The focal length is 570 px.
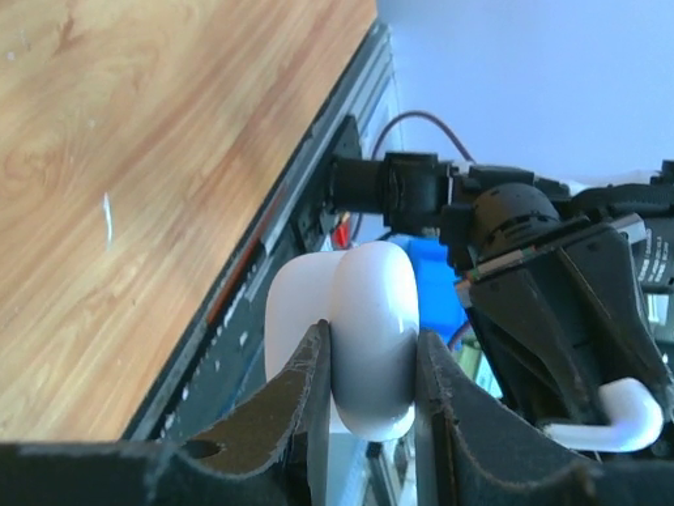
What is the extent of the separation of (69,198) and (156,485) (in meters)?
0.308

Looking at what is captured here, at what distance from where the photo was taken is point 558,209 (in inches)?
13.50

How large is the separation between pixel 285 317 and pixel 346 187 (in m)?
0.464

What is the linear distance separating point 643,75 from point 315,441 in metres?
0.826

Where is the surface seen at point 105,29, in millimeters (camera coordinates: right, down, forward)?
(-127, -123, 324)

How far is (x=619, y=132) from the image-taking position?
2.672 feet

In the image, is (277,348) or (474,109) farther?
(474,109)

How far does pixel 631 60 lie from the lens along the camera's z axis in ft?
2.427

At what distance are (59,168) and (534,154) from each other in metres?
0.754

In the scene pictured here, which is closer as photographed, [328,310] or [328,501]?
[328,310]

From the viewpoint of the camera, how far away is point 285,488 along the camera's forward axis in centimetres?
6.7

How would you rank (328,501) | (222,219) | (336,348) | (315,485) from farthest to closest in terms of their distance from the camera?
1. (328,501)
2. (222,219)
3. (336,348)
4. (315,485)

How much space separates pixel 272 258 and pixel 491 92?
1.597 ft

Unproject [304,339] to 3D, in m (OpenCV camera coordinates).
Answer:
(-0.007, 0.019, 0.127)

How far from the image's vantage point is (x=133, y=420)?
14.79 inches

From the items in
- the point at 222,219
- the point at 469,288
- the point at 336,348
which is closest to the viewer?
the point at 336,348

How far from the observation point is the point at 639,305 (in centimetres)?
17.5

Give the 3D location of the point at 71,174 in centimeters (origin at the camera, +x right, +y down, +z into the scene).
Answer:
(-14.0, -4.1, 31.0)

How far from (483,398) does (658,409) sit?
0.281 ft

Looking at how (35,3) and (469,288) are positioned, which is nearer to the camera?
(469,288)

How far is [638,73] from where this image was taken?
29.44 inches

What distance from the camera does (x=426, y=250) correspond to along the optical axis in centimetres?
103.9

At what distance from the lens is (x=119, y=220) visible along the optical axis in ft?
1.142
